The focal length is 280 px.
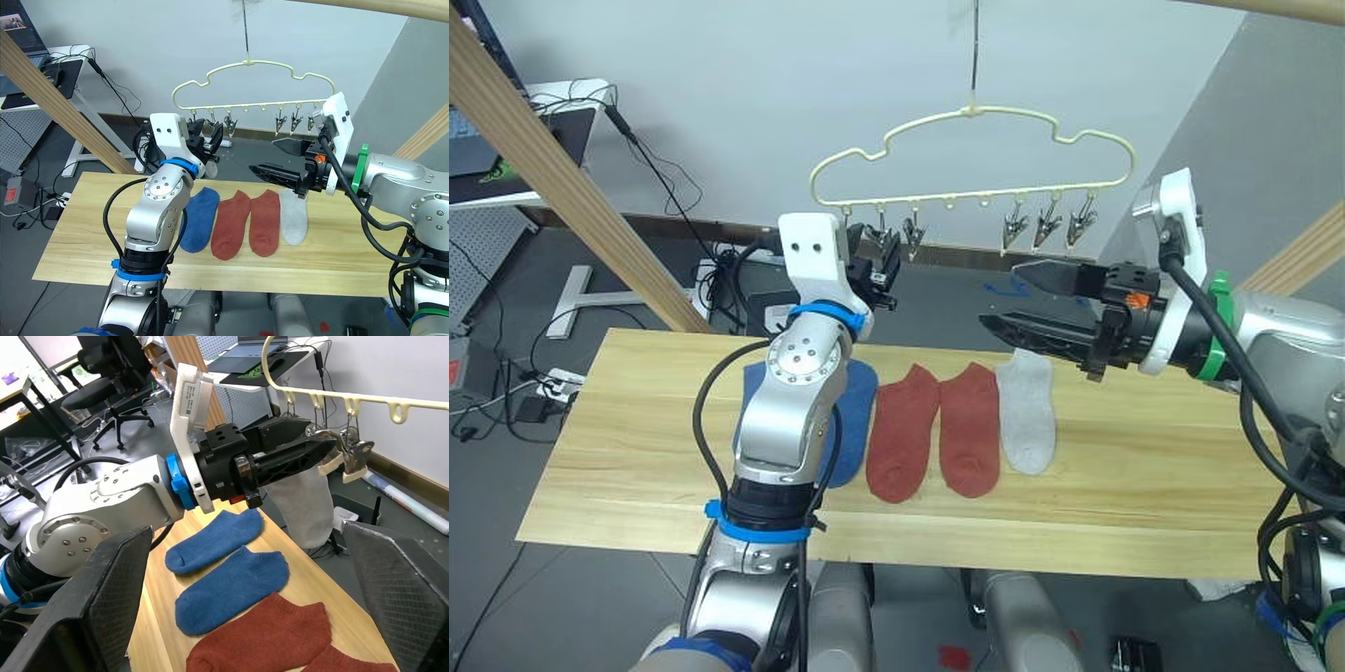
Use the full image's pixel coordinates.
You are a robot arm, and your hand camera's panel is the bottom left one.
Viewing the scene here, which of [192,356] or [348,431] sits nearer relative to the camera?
[348,431]

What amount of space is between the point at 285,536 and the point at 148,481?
0.27 meters

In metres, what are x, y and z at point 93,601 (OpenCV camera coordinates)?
(-0.029, 0.022, 0.060)

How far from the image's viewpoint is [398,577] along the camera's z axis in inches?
2.80

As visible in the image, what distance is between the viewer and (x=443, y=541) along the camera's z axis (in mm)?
923

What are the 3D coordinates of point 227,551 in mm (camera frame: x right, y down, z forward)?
(4, 81, 444)

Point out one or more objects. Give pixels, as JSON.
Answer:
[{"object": "light grey sock", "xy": [306, 504]}]

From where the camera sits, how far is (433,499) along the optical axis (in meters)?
1.02

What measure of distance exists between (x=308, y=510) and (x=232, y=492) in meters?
0.13

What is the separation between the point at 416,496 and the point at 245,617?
3.388ft

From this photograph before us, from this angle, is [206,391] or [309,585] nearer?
[206,391]

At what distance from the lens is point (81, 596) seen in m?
0.06

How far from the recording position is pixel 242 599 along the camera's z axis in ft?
1.23

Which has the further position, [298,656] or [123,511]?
[298,656]

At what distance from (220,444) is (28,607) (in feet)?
0.73

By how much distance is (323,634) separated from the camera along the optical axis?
12.28 inches

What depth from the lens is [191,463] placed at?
0.22 m

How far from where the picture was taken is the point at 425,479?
3.312ft
